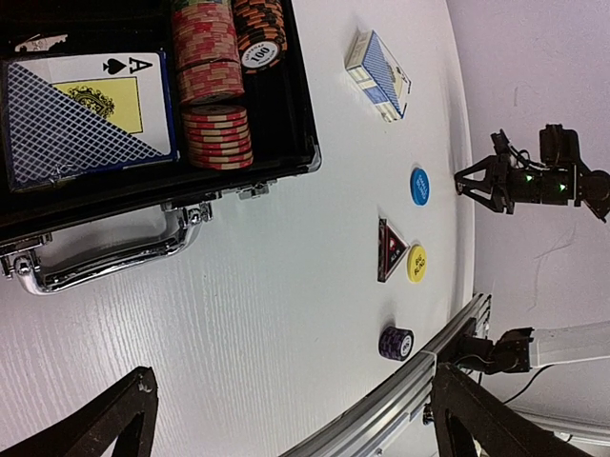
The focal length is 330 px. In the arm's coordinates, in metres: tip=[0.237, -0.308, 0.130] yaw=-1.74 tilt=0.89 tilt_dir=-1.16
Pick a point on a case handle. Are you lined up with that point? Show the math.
Case handle: pixel (116, 262)
Where the gripper would land, going straight down: (148, 308)
Offset right in the picture ≈ -0.021 m
Offset up in the picture ≈ 0.031 m
Picture right, in the arm's axes = (cos(yaw), sin(yaw)) = (cos(-1.74), sin(-1.74)) = (-0.168, -0.986)
Picture up, in the arm's axes = (-sin(yaw), cos(yaw)) = (0.986, -0.168)
Move = offset right · picture right + offset up · picture up = -0.021 · (-0.168, -0.986) + 0.031 · (0.986, -0.168) = (0.034, 0.015) m
Target = tip + move = (0.237, -0.308) + (0.034, 0.015) = (0.271, -0.293) m
Distance to move = √(0.034² + 0.015²) = 0.037 m
Lined up (within 0.02 m)? 0.037 ≥ 0.02, so no
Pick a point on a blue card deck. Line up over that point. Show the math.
Blue card deck: pixel (87, 114)
Where the gripper would land, going straight down: (148, 308)
Offset right in the picture ≈ -0.044 m
Offset up in the picture ≈ 0.106 m
Picture right, in the arm's axes = (cos(yaw), sin(yaw)) = (cos(-1.74), sin(-1.74)) = (-0.168, -0.986)
Picture up, in the arm's axes = (-sin(yaw), cos(yaw)) = (0.986, -0.168)
Move = offset right · picture right + offset up · picture up = -0.044 · (-0.168, -0.986) + 0.106 · (0.986, -0.168) = (0.112, 0.026) m
Target = tip + move = (0.237, -0.308) + (0.112, 0.026) = (0.349, -0.282) m
Distance to move = √(0.112² + 0.026²) = 0.115 m
Lined up already (within 0.02 m)? 0.115 ≥ 0.02, so no
